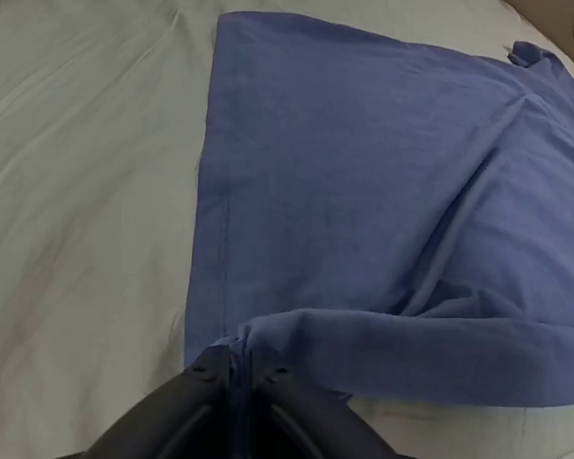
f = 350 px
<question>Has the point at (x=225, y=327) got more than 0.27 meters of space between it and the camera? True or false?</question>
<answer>false</answer>
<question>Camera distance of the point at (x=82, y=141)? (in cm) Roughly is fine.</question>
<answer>roughly 22 centimeters</answer>
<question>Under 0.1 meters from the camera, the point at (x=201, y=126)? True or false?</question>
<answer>false</answer>
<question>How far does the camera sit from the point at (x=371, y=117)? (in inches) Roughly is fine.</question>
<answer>roughly 11 inches</answer>
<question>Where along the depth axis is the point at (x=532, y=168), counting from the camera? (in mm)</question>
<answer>roughly 293 millimeters</answer>
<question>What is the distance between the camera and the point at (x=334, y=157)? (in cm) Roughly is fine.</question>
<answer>roughly 25 centimeters</answer>
